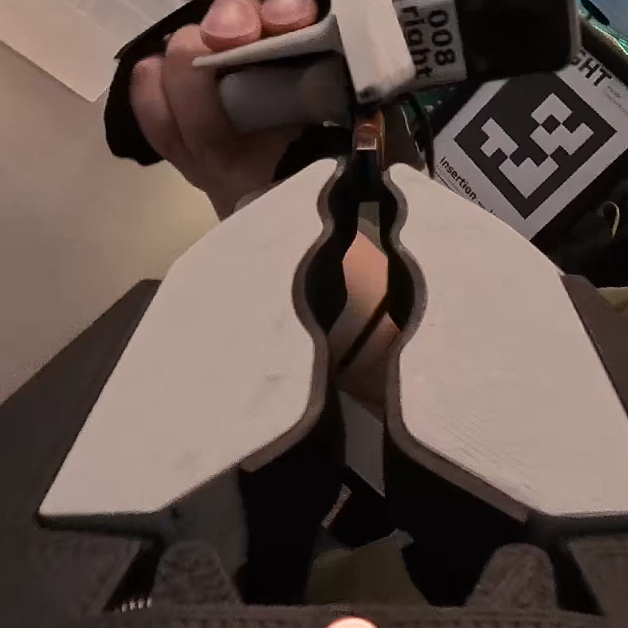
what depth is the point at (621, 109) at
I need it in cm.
69.5
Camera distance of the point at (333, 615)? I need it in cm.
5.7
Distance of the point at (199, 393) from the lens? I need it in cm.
8.1
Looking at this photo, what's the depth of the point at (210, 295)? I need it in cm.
9.4
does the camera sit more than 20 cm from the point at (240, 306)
no
